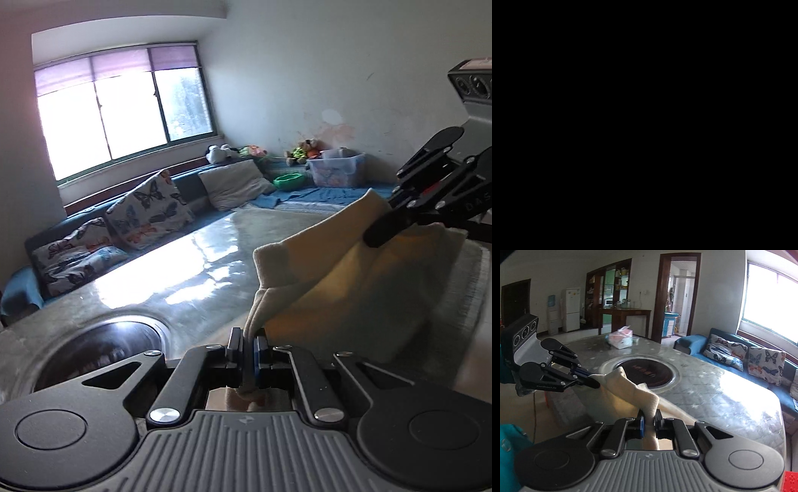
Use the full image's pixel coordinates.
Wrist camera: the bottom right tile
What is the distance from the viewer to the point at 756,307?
181.6 centimetres

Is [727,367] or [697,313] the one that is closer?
[727,367]

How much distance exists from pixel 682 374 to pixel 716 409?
21.3 cm

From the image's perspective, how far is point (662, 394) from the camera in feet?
1.388

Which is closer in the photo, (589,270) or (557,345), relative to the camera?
(557,345)

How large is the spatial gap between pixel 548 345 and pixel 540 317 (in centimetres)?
460.0

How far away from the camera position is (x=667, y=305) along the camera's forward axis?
357.4 centimetres

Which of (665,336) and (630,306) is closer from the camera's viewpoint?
(630,306)

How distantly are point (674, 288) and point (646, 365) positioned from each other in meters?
4.091

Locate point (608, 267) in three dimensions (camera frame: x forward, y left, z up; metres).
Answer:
(2.780, 1.165, 3.143)

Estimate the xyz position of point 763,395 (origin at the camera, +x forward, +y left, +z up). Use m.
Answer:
(0.478, -0.519, -0.073)

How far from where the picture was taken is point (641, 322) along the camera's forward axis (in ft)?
8.962

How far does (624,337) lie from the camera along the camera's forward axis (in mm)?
706

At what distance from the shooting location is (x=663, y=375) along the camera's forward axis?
538mm

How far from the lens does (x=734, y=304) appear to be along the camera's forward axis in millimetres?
1599

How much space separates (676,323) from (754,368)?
123.54 inches

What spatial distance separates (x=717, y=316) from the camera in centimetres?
185.9
